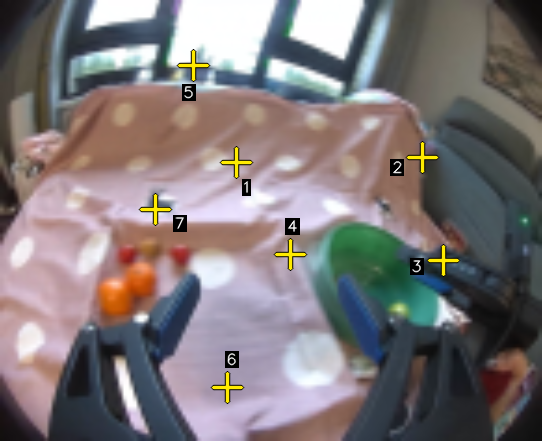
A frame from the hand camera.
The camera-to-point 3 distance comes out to 12 cm.
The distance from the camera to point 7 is 33 cm.
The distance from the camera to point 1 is 48 cm.
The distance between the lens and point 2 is 68 cm.
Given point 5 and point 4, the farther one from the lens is point 5.
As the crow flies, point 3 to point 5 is 134 cm.
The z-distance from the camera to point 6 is 16 cm.
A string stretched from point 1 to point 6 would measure 45 cm.
